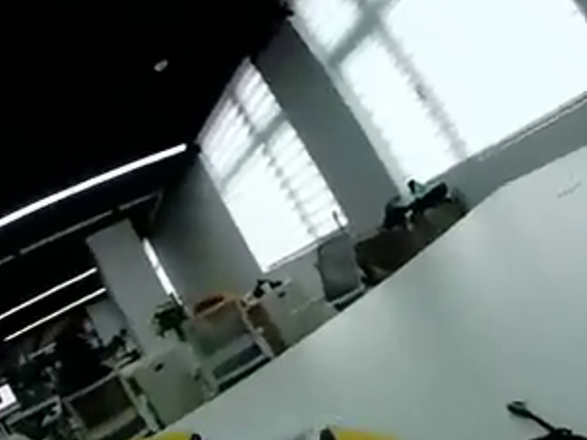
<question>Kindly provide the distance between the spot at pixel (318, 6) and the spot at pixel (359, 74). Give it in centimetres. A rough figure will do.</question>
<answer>Roughly 71 centimetres in a straight line.</answer>
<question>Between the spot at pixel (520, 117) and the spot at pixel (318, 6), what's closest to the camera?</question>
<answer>The spot at pixel (520, 117) is closer.</answer>
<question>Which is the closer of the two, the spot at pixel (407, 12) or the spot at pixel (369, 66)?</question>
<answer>The spot at pixel (407, 12) is in front.</answer>
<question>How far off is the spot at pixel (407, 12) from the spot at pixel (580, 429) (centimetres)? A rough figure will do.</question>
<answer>~283 centimetres</answer>
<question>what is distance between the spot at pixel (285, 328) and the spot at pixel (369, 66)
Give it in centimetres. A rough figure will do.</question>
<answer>Roughly 214 centimetres in a straight line.</answer>
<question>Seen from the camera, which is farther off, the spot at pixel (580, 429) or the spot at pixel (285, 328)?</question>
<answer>I think the spot at pixel (285, 328).</answer>
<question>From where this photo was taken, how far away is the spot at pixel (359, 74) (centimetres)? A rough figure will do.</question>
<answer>Around 305 centimetres.</answer>
